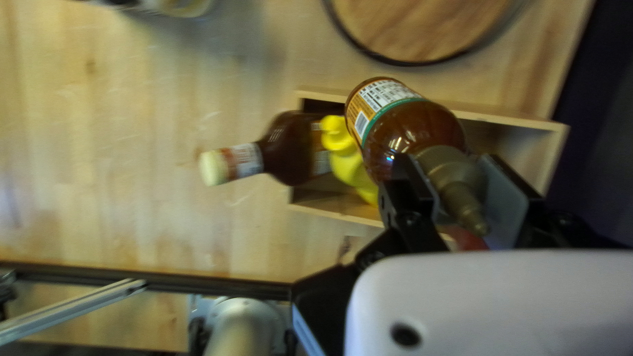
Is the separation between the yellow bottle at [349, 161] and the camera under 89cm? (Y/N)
Y
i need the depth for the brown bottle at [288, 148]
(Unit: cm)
The camera is 36.3cm from the brown bottle at [288, 148].
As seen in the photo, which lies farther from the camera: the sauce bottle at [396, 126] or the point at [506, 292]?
The farther one is the sauce bottle at [396, 126].
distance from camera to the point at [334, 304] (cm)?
9.9cm from the camera.
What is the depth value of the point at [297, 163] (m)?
Approximately 0.376m.
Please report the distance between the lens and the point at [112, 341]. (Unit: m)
About 0.580m from the camera.
